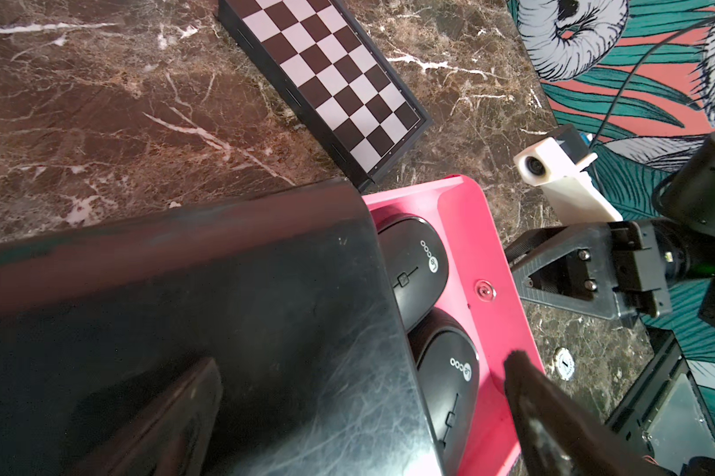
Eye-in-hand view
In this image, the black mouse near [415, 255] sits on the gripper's right.
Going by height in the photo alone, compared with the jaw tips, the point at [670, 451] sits lower.
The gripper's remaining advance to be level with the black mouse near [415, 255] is 9.1 cm.
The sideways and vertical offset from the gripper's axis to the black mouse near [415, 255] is 3.5 cm to the right and 2.3 cm down.
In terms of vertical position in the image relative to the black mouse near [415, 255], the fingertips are further down.
